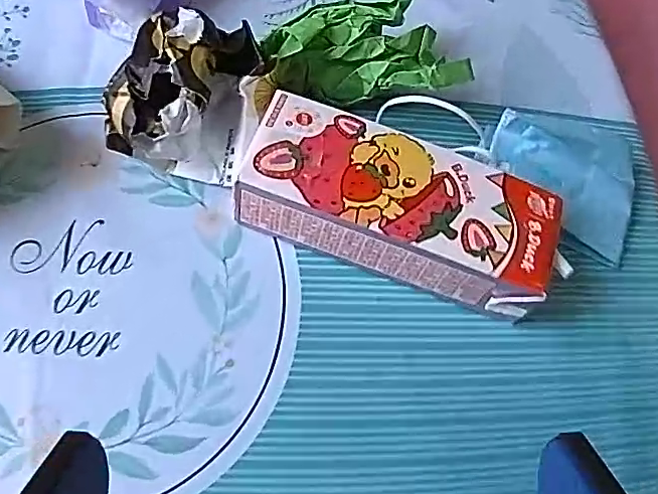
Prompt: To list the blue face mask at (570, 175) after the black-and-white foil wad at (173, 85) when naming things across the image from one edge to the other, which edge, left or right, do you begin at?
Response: Left.

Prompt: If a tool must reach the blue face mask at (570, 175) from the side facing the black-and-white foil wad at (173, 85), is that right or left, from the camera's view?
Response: Left.

